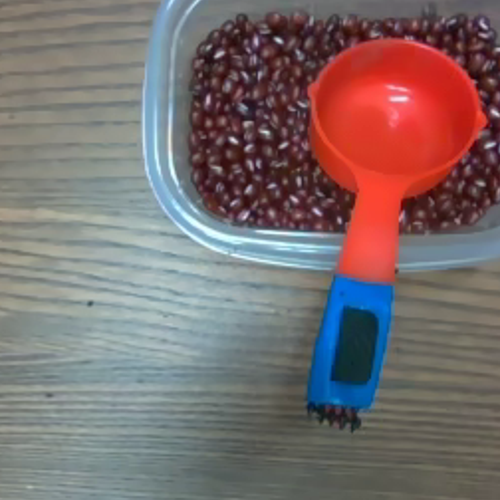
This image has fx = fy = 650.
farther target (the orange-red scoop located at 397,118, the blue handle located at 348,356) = orange-red scoop
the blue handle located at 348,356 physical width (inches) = 0.9
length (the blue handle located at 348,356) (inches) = 1.8
